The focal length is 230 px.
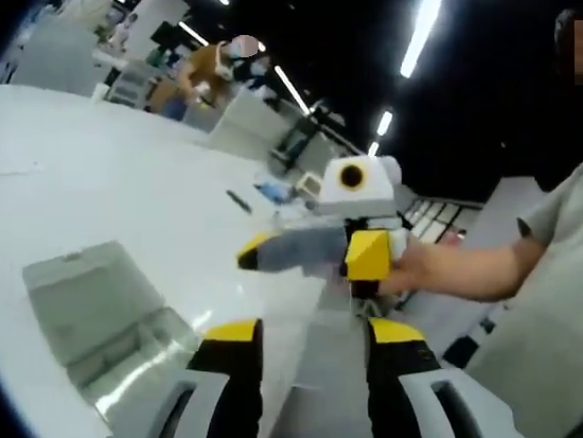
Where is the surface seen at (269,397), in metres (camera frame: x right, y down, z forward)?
(-0.036, 0.242, 0.236)

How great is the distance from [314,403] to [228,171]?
94.9 centimetres

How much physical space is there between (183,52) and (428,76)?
3.98 metres

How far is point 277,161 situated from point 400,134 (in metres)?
3.71

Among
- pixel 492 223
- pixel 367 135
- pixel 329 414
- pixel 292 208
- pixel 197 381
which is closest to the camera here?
pixel 197 381

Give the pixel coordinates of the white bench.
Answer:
(88, 179)

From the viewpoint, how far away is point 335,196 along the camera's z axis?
21.5 centimetres

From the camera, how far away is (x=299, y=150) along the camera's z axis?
217.3cm

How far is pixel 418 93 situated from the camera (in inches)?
112.50

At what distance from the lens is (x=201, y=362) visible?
6.6cm

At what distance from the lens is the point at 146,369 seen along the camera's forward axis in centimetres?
17.0

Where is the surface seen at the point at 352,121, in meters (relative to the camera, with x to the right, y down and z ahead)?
(1.473, -2.435, 5.079)

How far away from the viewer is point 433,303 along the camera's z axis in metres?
1.95

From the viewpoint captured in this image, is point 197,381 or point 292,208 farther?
point 292,208

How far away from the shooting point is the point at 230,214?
0.65 meters

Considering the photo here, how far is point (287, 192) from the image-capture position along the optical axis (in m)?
1.26

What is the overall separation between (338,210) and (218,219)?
0.43 meters

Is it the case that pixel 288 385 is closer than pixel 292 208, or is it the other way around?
pixel 288 385
